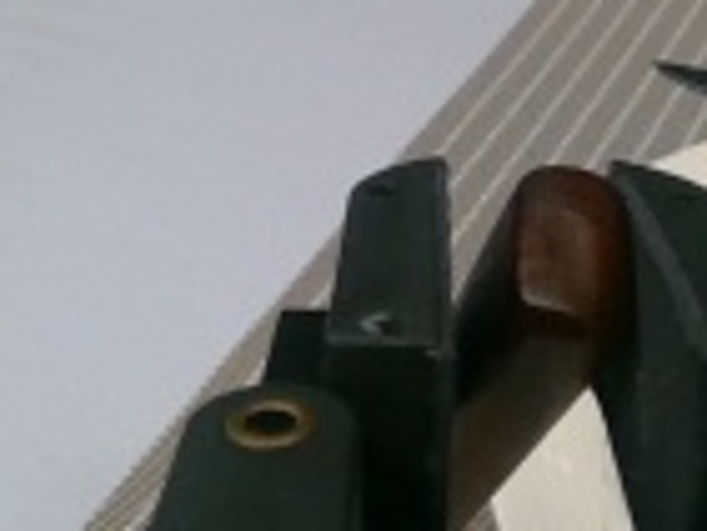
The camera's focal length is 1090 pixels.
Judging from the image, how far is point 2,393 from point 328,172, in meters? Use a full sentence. The distance of point 2,393 from point 328,172 is about 0.130 m.
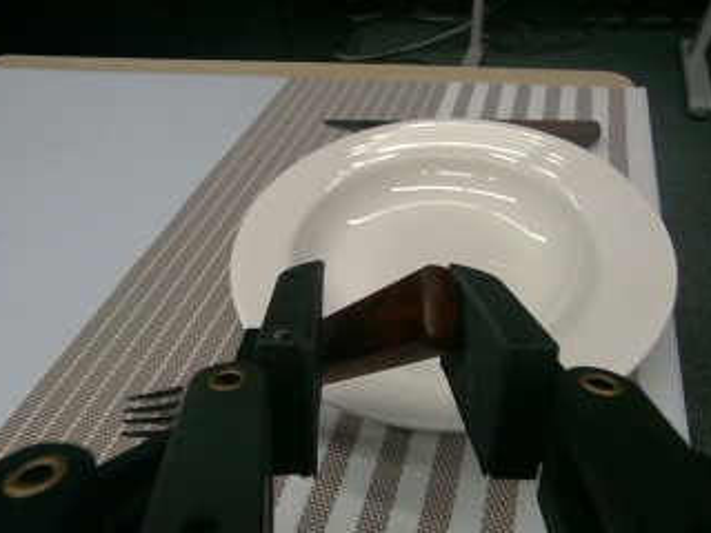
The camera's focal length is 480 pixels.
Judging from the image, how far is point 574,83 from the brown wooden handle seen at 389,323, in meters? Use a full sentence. The distance of point 574,83 from the brown wooden handle seen at 389,323 is about 0.442 m.
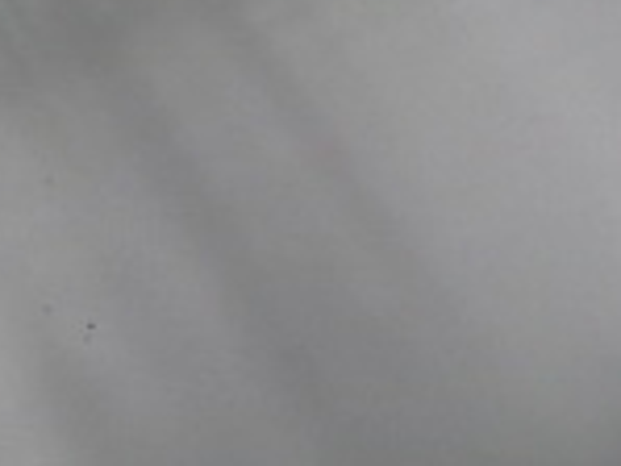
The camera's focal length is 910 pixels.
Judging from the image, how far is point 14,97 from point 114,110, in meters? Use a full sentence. The distance of point 14,97 from point 114,110 is about 0.014 m.
